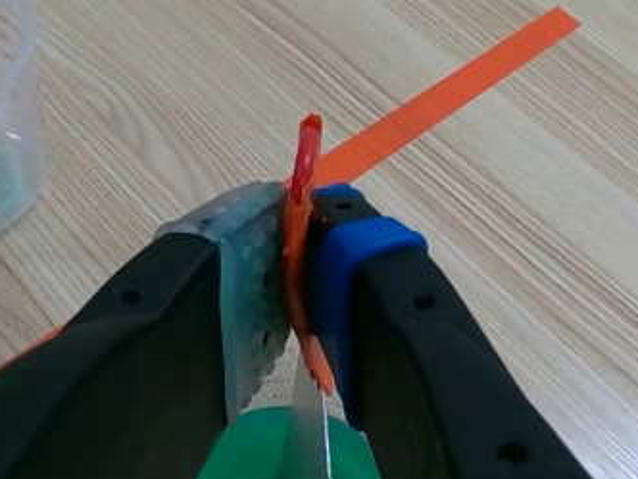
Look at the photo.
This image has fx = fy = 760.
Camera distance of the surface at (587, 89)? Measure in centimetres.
39.6
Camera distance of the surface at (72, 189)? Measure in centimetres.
33.5
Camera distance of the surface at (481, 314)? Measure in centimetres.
31.5
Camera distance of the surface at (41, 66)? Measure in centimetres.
37.4
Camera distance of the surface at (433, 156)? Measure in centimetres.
36.2
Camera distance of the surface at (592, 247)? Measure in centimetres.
33.9
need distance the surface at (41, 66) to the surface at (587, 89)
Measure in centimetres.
28.3
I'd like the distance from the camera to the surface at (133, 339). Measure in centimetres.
8.4
